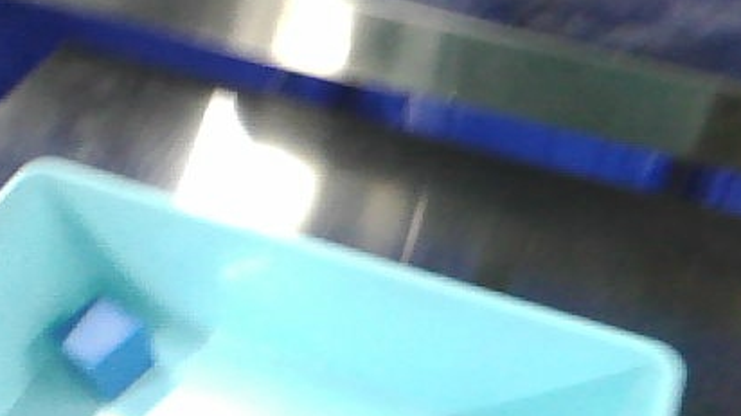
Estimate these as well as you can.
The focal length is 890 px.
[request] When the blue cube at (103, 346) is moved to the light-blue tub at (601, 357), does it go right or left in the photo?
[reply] Right.
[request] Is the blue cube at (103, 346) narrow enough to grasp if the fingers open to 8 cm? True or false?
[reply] True.
